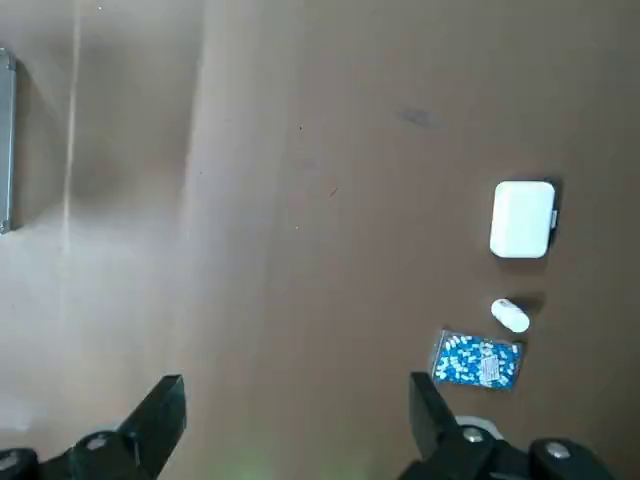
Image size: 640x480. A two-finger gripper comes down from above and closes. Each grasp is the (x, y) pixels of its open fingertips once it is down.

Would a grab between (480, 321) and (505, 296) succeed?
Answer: No

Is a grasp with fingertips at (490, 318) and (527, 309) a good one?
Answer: Yes

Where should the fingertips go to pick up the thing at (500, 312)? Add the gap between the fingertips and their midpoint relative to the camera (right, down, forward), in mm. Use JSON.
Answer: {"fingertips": [[496, 327], [521, 301]], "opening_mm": 52, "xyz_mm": [281, 109, 577]}

